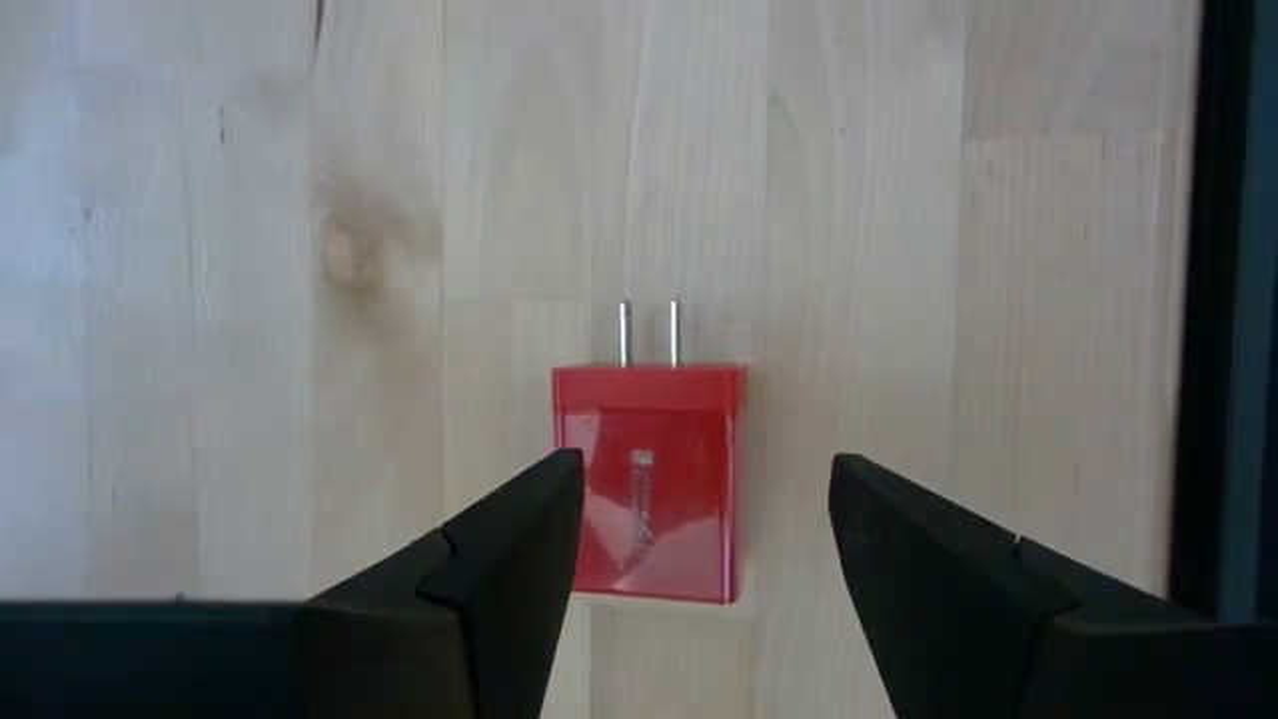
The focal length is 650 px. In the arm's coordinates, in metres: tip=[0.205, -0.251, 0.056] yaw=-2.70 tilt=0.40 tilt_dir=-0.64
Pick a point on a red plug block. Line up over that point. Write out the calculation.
Red plug block: pixel (649, 480)
Going straight down, the gripper lands at: (722, 450)
Offset right in the image ≈ -0.017 m
Offset up in the image ≈ -0.008 m
Image right, in the arm's axes = (cos(yaw), sin(yaw)) = (cos(-2.70), sin(-2.70)) = (-0.904, -0.427)
Image up, in the arm's axes = (-sin(yaw), cos(yaw)) = (0.427, -0.904)
Move = offset right × image right + offset up × image up = -0.017 × (-0.904, -0.427) + (-0.008) × (0.427, -0.904) = (0.012, 0.014) m
Goal = tip + move = (0.205, -0.251) + (0.012, 0.014) = (0.217, -0.237) m
Length of the move = √(0.012² + 0.014²) = 0.018 m
Lined up before the move (within 0.02 m)? 0.018 < 0.02, so yes
